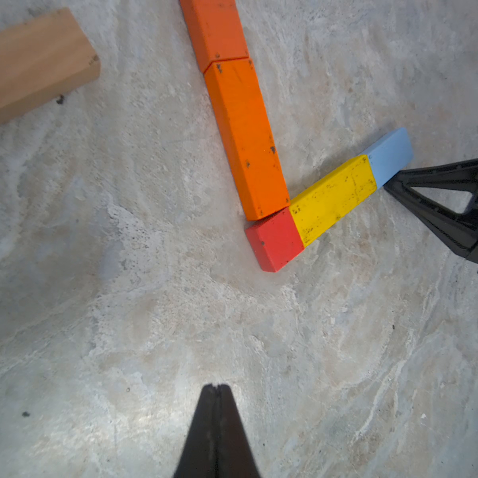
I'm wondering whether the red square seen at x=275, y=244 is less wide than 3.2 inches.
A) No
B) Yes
B) Yes

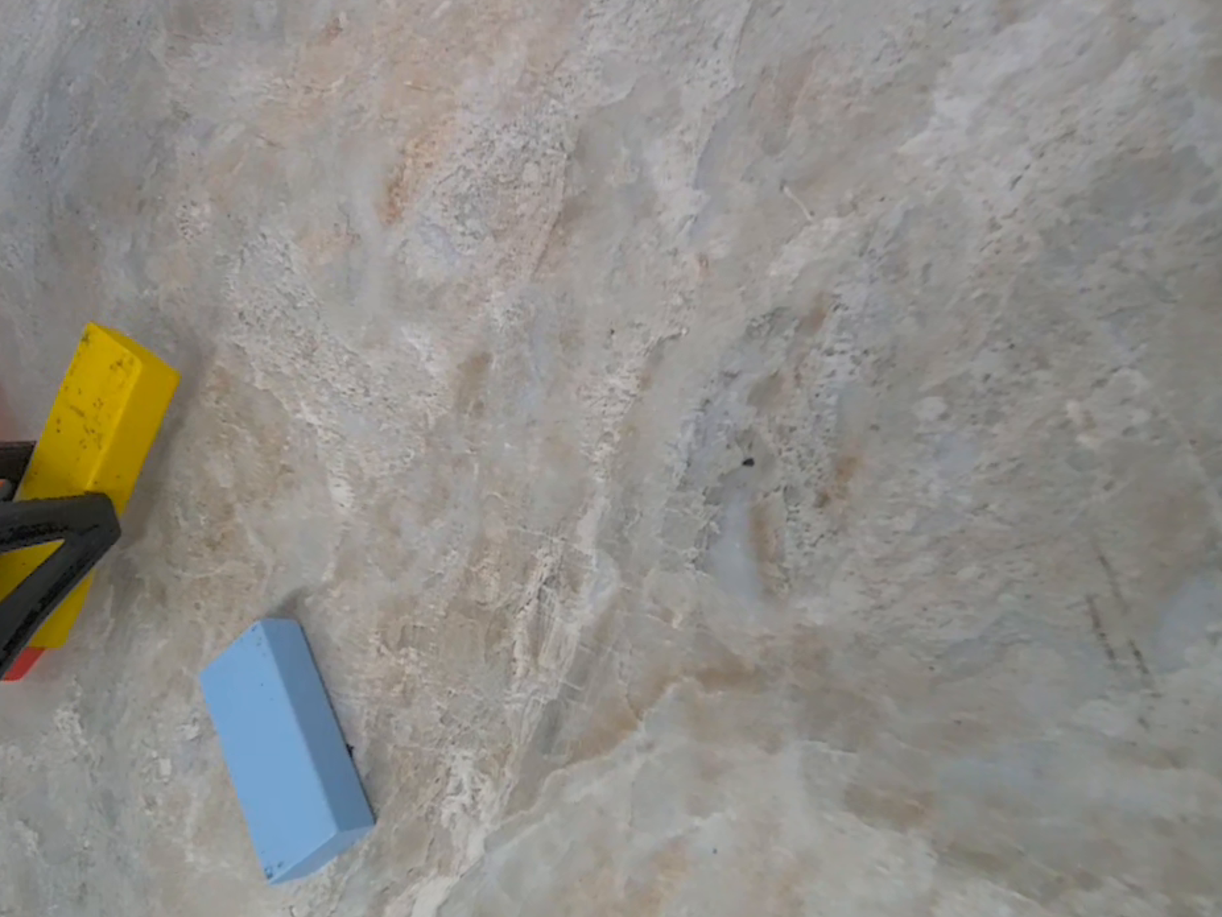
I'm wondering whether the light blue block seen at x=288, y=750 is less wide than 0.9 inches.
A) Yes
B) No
B) No

